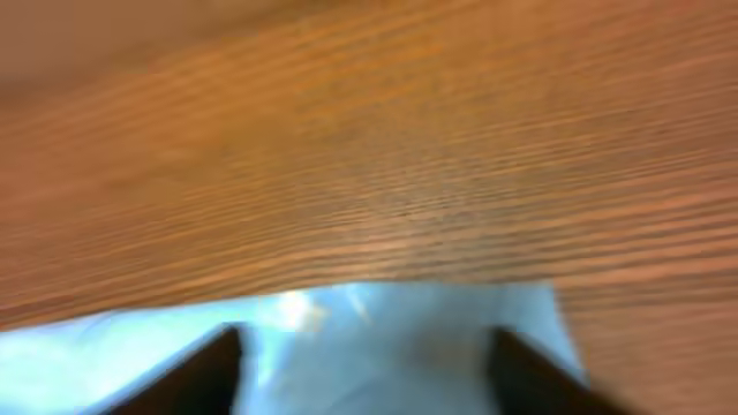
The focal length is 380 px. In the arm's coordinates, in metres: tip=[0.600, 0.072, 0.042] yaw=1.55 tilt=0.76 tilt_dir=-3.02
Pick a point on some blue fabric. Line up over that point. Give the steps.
Blue fabric: at (367, 347)
Spot straight below the gripper: (382, 339)
Gap right in the image ~ -0.006 m
Gap up in the image ~ -0.003 m
Image right, in the arm's axes = (cos(yaw), sin(yaw)) = (cos(1.55), sin(1.55)) = (0.021, 1.000)
Image up, in the arm's axes = (-sin(yaw), cos(yaw)) = (-1.000, 0.021)
Move = gap right * image right + gap up * image up = -0.006 * (0.021, 1.000) + (-0.003) * (-1.000, 0.021) = (0.003, -0.006) m
Target = tip + move = (0.600, 0.072) + (0.003, -0.006) = (0.603, 0.066) m
Distance to move = sqrt(0.003**2 + (-0.006)**2) = 0.007 m
Lined up to begin with (within 0.02 m)? 0.007 < 0.02, so yes
